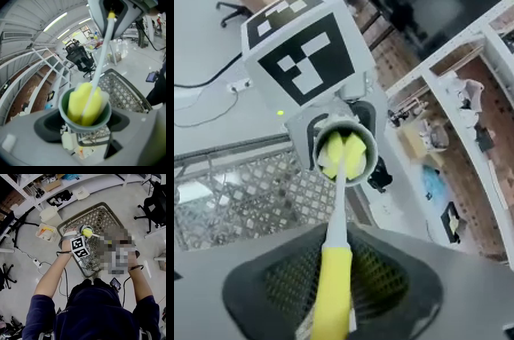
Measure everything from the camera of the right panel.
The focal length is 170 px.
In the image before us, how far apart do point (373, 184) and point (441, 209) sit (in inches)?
21.55

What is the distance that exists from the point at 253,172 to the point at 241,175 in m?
0.038

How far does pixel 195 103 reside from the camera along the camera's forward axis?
2.892 ft

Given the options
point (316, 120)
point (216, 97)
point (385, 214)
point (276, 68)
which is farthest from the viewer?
point (385, 214)

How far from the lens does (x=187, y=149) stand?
0.816 metres

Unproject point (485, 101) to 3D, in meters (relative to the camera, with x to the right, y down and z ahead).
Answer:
(1.166, -0.507, 1.113)

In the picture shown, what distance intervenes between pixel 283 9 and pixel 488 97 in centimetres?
164.0

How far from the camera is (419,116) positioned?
1.036 meters

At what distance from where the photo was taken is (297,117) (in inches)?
6.36

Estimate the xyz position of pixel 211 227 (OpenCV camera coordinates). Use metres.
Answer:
(-0.316, 0.151, 0.358)

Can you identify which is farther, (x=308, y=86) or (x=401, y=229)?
(x=401, y=229)

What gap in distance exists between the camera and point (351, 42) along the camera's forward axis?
0.285ft

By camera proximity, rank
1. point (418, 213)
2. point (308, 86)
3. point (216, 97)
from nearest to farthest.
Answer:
point (308, 86) < point (216, 97) < point (418, 213)

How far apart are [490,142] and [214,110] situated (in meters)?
1.841

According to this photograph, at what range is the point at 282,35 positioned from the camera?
69 millimetres

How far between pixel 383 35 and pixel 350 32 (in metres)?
1.544

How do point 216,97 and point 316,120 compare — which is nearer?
point 316,120

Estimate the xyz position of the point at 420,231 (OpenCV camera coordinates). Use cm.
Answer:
(77.2, 64.5, 169.6)

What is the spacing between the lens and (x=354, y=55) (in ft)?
0.318

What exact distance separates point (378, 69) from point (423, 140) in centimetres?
105.2

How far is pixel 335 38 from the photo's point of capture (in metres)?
0.081

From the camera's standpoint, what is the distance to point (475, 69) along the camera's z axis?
1.063 m
